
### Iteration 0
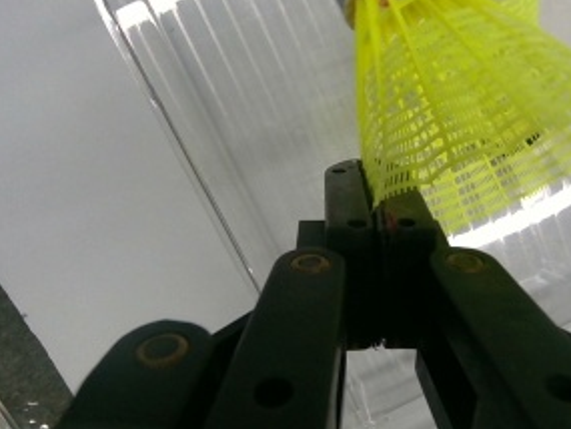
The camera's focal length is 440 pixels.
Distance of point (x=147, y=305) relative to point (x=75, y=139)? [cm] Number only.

7.9


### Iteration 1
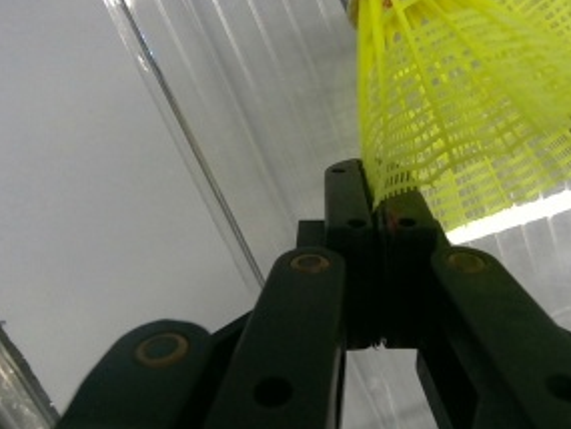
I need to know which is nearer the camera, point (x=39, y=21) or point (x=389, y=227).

point (x=389, y=227)


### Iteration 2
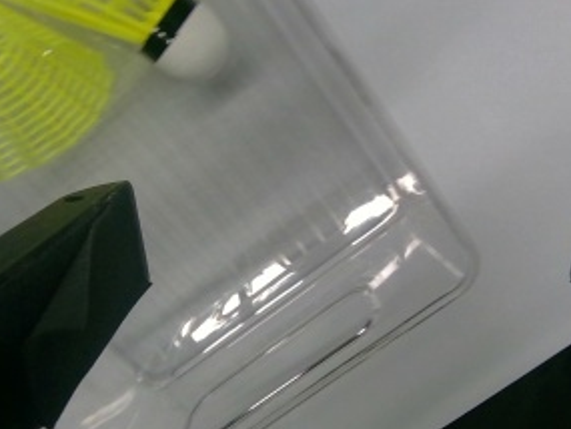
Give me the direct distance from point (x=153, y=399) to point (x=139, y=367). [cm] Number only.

1.9

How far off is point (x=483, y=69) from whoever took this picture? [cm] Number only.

17.8

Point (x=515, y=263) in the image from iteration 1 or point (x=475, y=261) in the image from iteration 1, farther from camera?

point (x=515, y=263) in the image from iteration 1

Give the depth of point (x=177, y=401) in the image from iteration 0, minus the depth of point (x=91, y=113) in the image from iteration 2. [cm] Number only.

-12.3


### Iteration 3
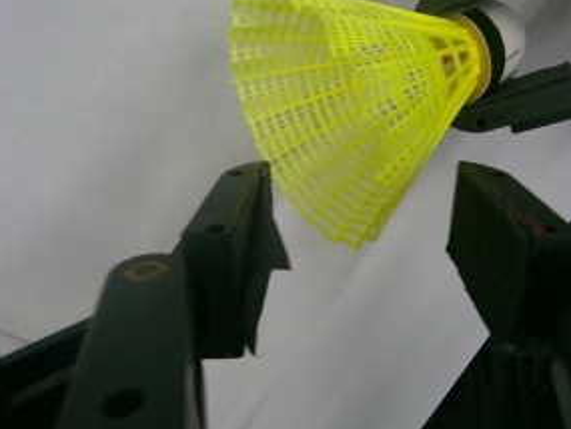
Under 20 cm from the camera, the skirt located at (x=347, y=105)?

Yep

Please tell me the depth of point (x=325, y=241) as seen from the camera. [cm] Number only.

18.0

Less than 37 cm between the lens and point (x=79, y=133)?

Yep

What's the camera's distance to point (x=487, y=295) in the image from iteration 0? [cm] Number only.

6.7

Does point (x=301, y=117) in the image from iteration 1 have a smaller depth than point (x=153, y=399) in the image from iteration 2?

Yep

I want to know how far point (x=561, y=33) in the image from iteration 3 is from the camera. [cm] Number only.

17.6

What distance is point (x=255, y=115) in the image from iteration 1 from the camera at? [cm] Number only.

15.2

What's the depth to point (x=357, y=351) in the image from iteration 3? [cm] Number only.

19.3

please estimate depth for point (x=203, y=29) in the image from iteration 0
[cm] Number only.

19.0

